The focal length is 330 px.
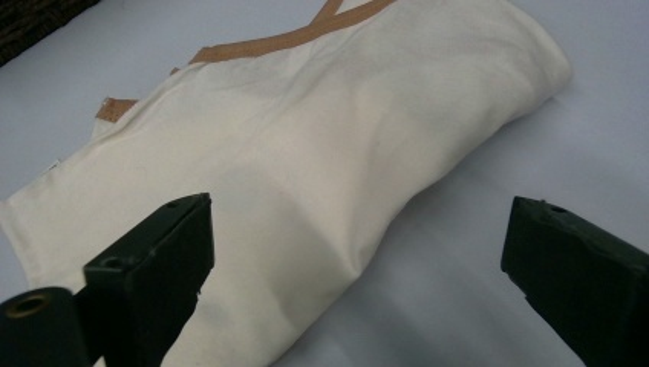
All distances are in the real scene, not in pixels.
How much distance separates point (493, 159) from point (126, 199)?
167mm

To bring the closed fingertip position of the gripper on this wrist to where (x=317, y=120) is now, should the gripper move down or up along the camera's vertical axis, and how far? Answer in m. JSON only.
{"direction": "up", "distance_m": 0.034}

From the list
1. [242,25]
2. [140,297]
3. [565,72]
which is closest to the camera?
[140,297]

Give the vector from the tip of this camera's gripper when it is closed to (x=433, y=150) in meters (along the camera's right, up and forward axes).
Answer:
(0.030, 0.018, 0.006)

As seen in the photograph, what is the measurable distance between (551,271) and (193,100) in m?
0.162

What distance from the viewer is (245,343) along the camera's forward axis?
4.59 inches

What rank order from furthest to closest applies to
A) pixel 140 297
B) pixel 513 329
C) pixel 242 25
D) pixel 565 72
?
pixel 242 25
pixel 565 72
pixel 513 329
pixel 140 297

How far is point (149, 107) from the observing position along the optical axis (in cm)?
17.0

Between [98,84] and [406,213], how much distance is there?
0.665 ft

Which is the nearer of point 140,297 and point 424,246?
point 140,297

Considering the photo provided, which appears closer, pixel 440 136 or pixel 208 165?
pixel 440 136

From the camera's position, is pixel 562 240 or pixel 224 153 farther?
pixel 224 153

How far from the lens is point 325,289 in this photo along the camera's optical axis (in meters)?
0.116

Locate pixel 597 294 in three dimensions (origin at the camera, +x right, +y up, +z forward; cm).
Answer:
(5.3, -2.1, 6.3)

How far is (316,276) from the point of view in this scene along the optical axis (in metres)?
0.119

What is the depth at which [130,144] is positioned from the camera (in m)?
0.164

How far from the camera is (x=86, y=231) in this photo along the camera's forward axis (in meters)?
0.151

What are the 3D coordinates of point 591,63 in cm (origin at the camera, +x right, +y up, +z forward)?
(12.3, 5.5, 15.2)

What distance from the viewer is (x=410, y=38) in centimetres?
14.8

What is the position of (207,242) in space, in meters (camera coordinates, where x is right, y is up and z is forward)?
(-0.030, -0.015, 0.085)

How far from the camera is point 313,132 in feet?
0.476

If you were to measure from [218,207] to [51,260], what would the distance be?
3.12 inches

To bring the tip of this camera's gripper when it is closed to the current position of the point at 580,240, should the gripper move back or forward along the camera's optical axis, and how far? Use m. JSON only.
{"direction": "back", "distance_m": 0.046}

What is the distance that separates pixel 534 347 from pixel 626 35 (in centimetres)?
15.0

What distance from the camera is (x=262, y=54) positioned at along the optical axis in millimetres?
172

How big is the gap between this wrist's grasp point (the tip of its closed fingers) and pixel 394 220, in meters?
0.034

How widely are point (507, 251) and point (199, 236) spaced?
0.080 metres
